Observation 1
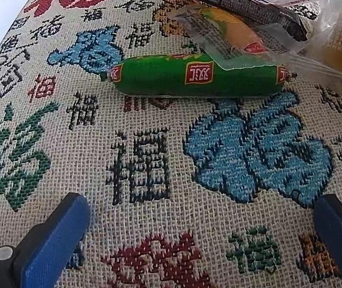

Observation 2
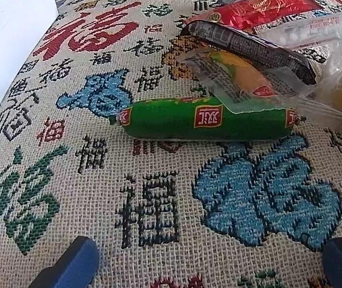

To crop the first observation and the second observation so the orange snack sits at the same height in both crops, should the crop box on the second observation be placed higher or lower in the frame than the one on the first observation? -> Lower.
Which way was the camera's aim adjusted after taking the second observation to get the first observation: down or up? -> Down.
